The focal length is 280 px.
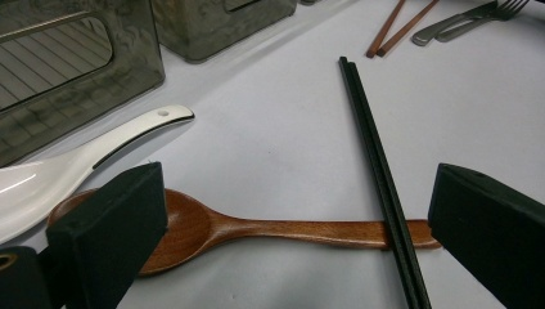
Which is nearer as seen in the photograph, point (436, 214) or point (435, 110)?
point (436, 214)

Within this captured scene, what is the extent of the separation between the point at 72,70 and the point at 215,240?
16.3 cm

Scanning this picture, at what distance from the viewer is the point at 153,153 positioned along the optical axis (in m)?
0.166

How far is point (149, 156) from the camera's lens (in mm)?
165

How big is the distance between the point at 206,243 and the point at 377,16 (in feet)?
1.069

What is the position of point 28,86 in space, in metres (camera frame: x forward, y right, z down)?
(0.180, -0.159, -0.044)

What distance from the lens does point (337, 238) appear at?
0.139 metres

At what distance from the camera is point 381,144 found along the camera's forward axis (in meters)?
0.185

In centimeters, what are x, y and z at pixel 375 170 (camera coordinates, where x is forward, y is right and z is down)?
(17.1, 6.3, 1.0)

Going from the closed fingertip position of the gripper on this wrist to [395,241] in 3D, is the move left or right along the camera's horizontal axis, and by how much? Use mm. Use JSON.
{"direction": "right", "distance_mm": 52}

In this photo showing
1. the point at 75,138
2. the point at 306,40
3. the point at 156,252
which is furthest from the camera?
the point at 306,40

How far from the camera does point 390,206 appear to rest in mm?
154

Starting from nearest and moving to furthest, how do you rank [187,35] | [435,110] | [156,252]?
[156,252] < [187,35] < [435,110]

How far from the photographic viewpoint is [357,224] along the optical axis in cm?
14.6

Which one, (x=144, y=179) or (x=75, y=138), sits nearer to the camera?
(x=144, y=179)

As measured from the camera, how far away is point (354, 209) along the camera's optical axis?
159 mm

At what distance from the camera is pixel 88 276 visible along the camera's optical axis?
56 mm

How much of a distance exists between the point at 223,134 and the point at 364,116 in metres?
0.102

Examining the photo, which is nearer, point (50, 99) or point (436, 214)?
point (436, 214)

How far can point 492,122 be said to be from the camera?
0.227 meters

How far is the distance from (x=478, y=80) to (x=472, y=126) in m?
0.078

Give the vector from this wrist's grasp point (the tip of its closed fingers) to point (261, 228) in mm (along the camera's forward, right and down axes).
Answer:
(21, -15, 28)

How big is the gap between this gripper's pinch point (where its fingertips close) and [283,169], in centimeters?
5.8

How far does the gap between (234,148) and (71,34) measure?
0.167 metres

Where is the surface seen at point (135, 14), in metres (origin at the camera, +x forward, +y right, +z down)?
(0.159, -0.079, -0.080)

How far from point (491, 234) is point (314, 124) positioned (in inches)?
5.53

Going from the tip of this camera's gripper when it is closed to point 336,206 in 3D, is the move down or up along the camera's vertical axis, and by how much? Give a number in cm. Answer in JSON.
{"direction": "down", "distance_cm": 2.2}
